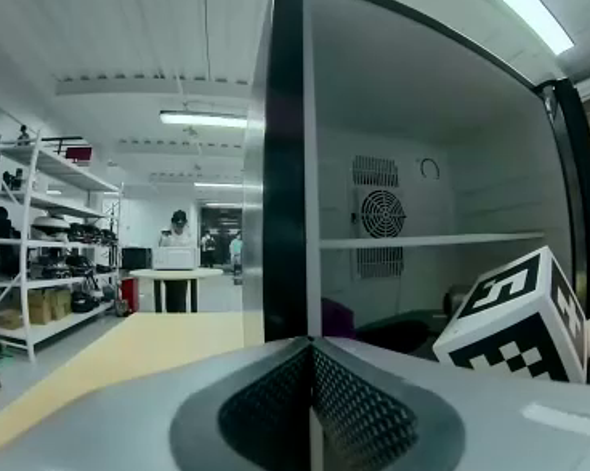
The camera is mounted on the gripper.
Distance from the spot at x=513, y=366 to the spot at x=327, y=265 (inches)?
A straight line from the spot at x=327, y=265 to the spot at x=513, y=366 would be 10.6 in long.
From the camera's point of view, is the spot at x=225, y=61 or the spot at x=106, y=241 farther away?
Of the spot at x=106, y=241 and the spot at x=225, y=61, the more distant from the viewpoint is the spot at x=106, y=241.
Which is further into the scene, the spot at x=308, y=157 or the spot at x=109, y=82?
Between the spot at x=308, y=157 and the spot at x=109, y=82, the greater distance from the camera belongs to the spot at x=109, y=82.
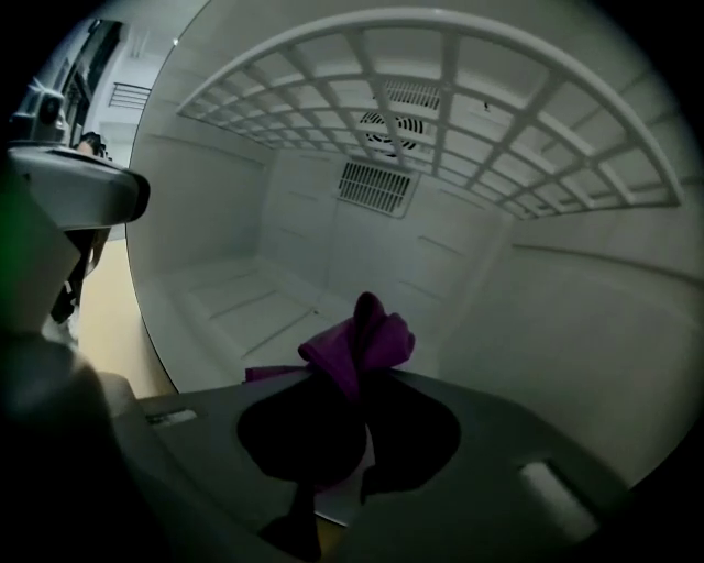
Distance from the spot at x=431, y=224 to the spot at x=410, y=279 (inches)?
A straight line from the spot at x=410, y=279 to the spot at x=431, y=224 would be 2.8 in long.
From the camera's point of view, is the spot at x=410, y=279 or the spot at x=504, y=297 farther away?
Of the spot at x=504, y=297 and the spot at x=410, y=279, the more distant from the viewpoint is the spot at x=410, y=279.
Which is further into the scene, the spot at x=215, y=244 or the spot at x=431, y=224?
Between the spot at x=215, y=244 and the spot at x=431, y=224, the greater distance from the camera belongs to the spot at x=215, y=244.
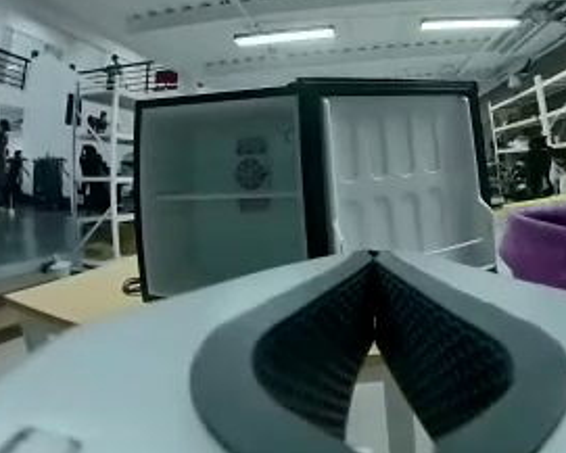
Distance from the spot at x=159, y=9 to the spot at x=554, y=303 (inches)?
A straight line from the spot at x=554, y=303 to the spot at x=159, y=9 would be 154.9 in long.
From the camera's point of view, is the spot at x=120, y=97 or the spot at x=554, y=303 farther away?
Of the spot at x=554, y=303 and the spot at x=120, y=97, the more distant from the viewpoint is the spot at x=120, y=97.
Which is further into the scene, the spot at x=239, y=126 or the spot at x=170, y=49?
Between the spot at x=239, y=126 and the spot at x=170, y=49, the greater distance from the camera belongs to the spot at x=170, y=49.
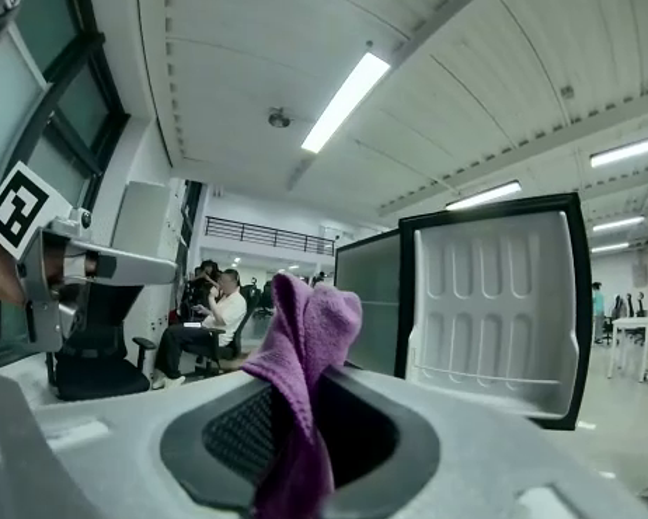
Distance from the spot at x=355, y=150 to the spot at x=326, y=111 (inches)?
A straight line from the spot at x=326, y=111 to the spot at x=355, y=150 would be 41.8 in long.
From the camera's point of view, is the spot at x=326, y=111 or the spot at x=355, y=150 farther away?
Of the spot at x=355, y=150 and the spot at x=326, y=111, the more distant from the viewpoint is the spot at x=355, y=150.
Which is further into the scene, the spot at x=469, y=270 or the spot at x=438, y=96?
Between the spot at x=469, y=270 and the spot at x=438, y=96, the greater distance from the camera belongs to the spot at x=438, y=96.
